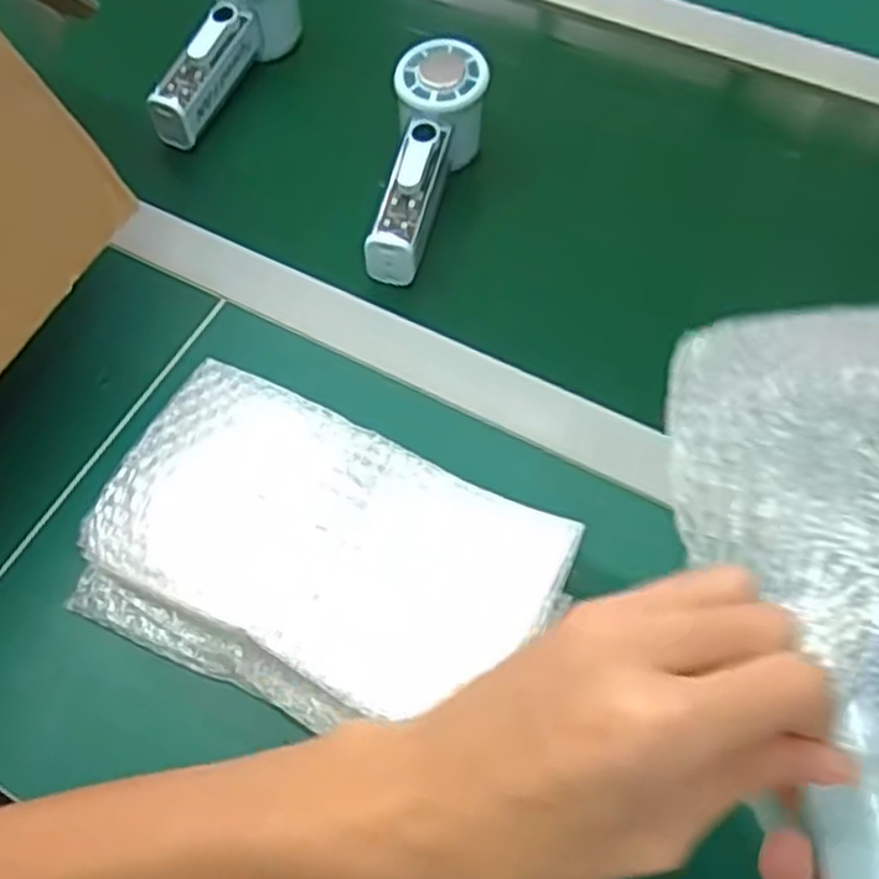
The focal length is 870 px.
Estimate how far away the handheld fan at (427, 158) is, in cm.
54.9
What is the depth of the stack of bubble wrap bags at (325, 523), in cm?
43.3
